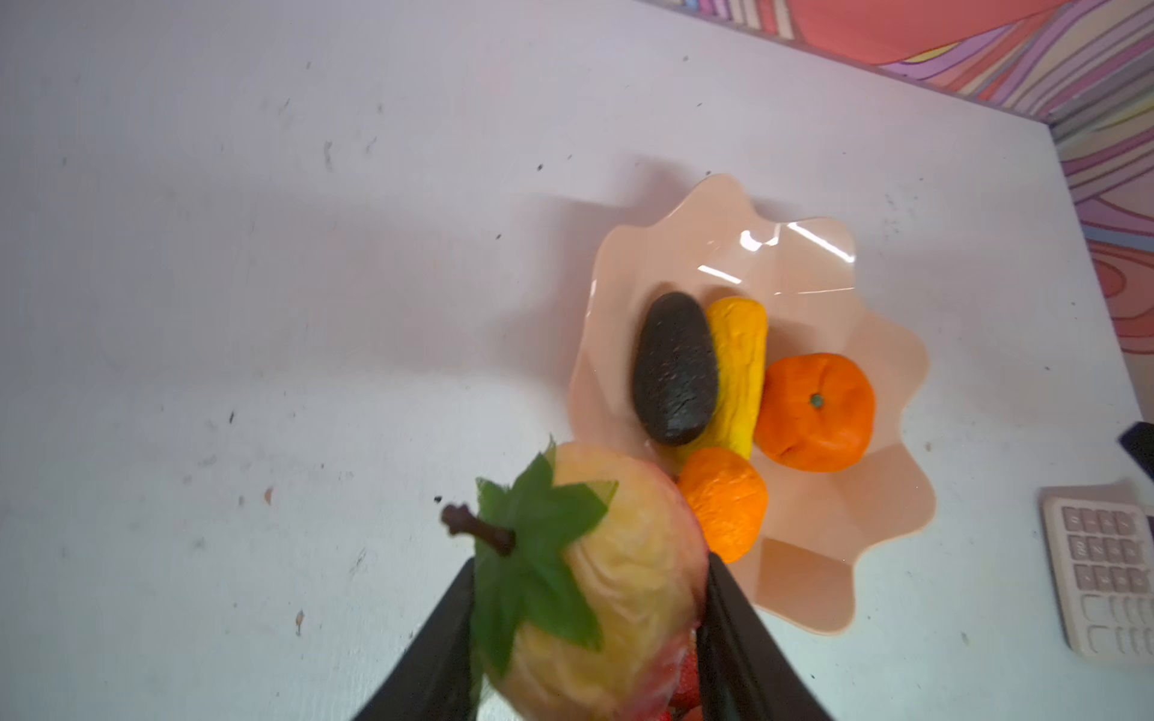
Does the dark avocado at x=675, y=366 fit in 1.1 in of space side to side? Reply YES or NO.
NO

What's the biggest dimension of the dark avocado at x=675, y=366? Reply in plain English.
Along its longest axis, the dark avocado at x=675, y=366 measures 4 in.

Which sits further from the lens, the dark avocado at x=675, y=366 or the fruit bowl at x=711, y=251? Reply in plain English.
Given the fruit bowl at x=711, y=251 and the dark avocado at x=675, y=366, the farther one from the lens is the fruit bowl.

